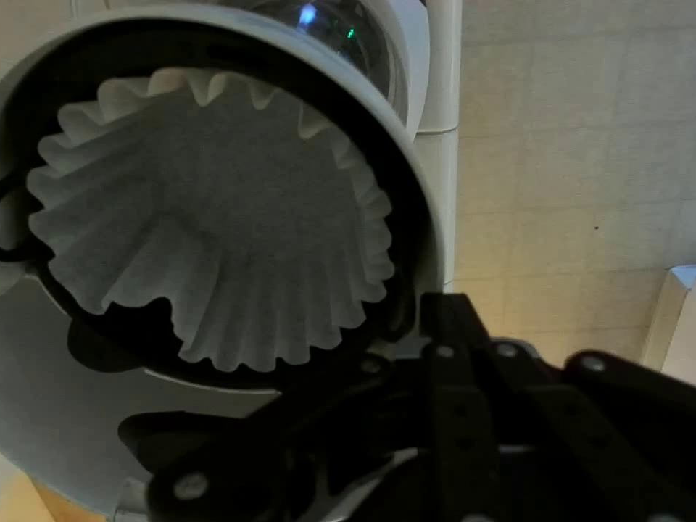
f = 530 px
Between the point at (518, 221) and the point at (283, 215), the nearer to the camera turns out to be the point at (283, 215).
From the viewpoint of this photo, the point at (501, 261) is 1.59 metres away.
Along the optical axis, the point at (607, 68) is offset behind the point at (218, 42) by 1.13 metres.
